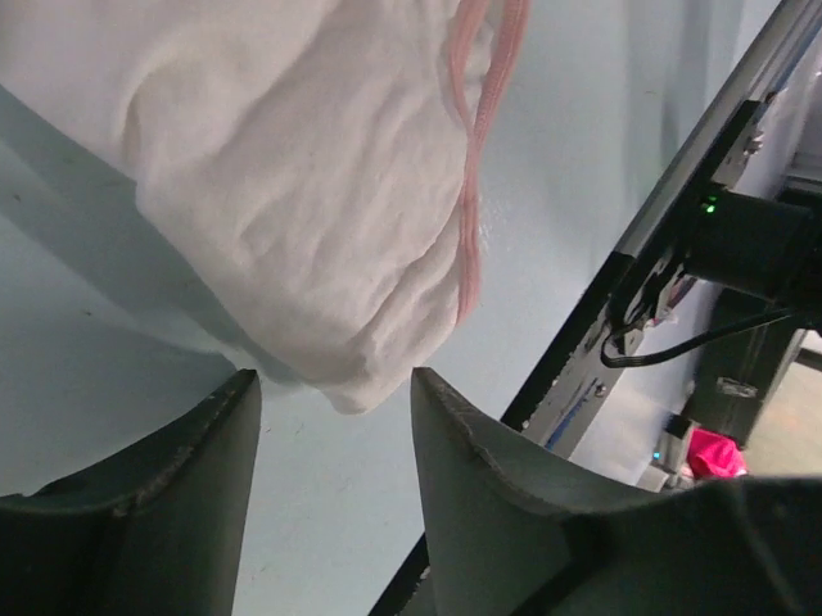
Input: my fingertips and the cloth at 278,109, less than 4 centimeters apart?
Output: no
